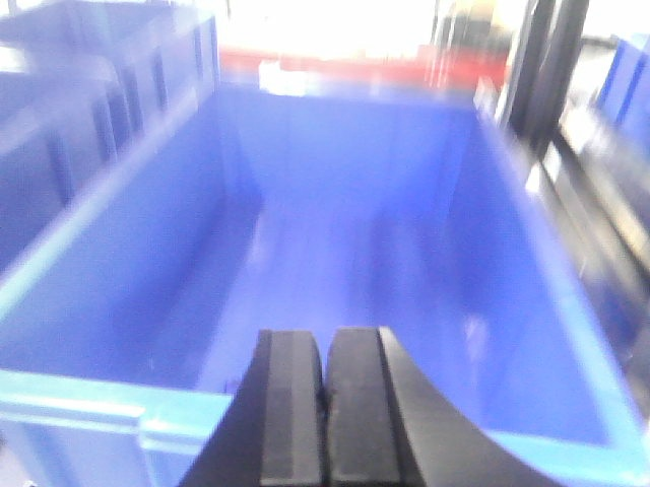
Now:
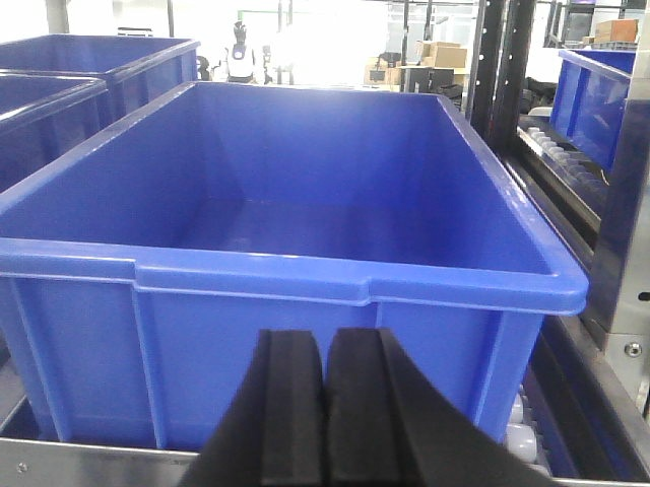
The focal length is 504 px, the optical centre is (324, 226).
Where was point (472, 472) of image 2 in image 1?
on the gripper
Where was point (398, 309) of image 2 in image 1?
hidden
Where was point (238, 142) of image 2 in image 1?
[259, 146]
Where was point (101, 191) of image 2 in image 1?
[111, 244]
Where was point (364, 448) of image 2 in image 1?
on the gripper
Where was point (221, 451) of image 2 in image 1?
on the gripper
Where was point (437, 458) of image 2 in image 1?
on the gripper
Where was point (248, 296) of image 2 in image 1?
hidden
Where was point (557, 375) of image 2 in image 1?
hidden
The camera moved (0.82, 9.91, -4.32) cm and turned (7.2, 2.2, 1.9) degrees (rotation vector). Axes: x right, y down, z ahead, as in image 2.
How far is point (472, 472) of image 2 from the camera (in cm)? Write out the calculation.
Match in image 1: it moves with the camera, so can't triangulate
Depth ≈ 6.5 cm
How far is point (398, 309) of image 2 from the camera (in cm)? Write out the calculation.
Match in image 1: hidden, so can't triangulate
Depth ≈ 28.4 cm
